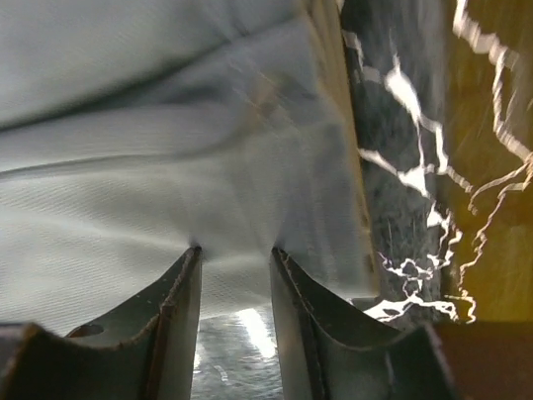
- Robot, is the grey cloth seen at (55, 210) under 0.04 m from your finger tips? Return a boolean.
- False
